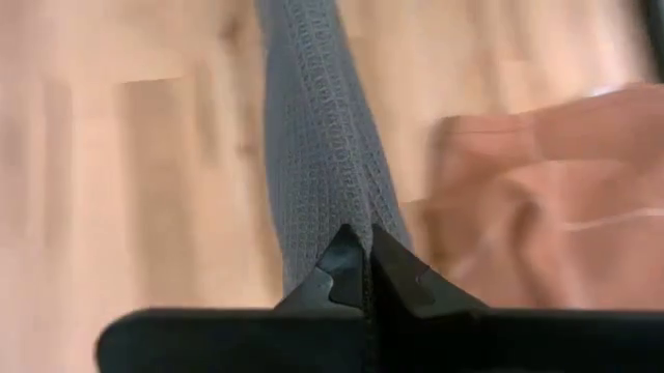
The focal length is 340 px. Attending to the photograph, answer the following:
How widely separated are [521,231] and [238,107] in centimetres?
27.3

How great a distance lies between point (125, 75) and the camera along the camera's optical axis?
0.903 feet

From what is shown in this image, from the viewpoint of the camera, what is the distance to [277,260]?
0.912 feet

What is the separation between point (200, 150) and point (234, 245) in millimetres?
83

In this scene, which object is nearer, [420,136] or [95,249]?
[95,249]

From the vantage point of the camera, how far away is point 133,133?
0.890ft

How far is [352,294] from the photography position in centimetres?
6.4

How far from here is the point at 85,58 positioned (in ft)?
0.891

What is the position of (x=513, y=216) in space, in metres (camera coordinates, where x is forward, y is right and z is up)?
(0.299, 0.163, -0.027)

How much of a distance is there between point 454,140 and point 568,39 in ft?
0.581

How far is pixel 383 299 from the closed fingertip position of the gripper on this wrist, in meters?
0.032

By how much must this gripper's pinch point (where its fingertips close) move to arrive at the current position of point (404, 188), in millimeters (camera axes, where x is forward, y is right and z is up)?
(194, 56, 17)

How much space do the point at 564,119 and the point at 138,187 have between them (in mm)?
398

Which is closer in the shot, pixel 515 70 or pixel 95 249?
pixel 95 249

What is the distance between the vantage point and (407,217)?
11.84 inches

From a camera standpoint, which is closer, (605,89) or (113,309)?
(113,309)

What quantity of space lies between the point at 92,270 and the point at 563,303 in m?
0.396

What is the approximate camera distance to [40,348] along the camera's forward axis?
24.4 cm

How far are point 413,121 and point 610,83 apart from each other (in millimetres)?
230

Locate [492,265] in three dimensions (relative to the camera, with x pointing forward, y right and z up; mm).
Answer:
(304, 147, -72)

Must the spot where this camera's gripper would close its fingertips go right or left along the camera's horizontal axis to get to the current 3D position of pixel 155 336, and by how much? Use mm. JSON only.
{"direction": "left", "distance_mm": 28}

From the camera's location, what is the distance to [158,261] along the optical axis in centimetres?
26.3

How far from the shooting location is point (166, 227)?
267 mm

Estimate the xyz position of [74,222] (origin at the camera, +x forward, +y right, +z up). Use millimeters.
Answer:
(257, -198, -28)

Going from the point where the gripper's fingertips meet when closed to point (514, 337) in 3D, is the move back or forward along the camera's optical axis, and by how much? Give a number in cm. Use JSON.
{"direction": "back", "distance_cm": 7.4}
